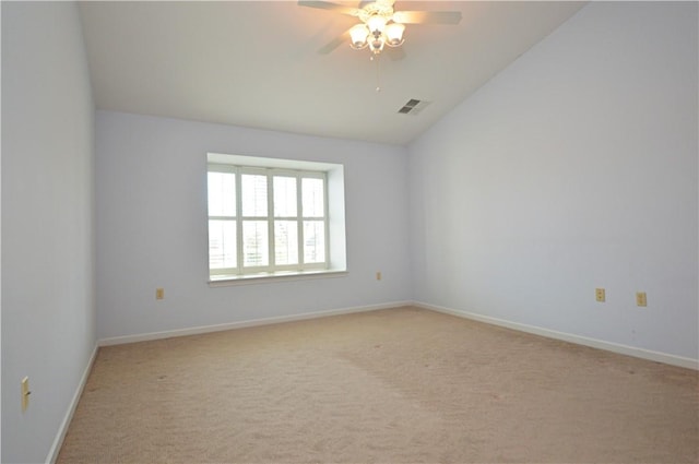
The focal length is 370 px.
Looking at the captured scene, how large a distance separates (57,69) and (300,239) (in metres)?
3.41

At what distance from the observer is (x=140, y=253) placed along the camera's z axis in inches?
146

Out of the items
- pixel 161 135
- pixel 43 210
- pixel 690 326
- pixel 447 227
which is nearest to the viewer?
pixel 43 210

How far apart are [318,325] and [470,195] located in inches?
91.8

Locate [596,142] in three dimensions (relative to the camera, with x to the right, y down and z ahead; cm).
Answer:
(211, -76, 316)

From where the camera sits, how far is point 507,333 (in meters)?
3.67

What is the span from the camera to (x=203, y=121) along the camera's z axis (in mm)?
4062

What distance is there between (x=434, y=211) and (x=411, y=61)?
1987 millimetres

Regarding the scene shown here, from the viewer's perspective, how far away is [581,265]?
327 centimetres

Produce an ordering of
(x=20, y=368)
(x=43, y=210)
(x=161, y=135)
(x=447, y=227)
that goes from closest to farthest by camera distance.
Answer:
(x=20, y=368) < (x=43, y=210) < (x=161, y=135) < (x=447, y=227)

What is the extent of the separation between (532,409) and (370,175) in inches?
143

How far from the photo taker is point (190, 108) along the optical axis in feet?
12.5

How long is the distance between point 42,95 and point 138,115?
241cm

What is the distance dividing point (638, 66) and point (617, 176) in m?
0.85

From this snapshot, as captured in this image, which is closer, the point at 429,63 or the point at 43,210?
the point at 43,210

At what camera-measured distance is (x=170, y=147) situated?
390 centimetres

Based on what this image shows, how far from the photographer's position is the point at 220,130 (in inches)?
164

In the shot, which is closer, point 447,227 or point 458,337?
point 458,337

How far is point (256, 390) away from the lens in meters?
2.39

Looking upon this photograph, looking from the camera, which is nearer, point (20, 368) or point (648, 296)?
point (20, 368)

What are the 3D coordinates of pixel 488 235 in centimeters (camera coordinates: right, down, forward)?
(156, 4, 415)

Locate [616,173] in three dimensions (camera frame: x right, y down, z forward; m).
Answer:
(2.18, -0.48, 3.02)

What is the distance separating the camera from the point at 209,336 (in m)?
3.79
